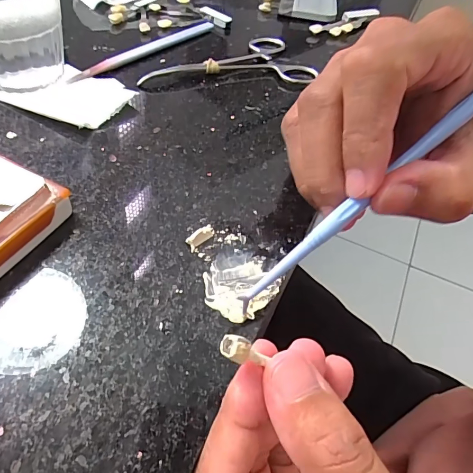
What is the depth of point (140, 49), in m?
0.270
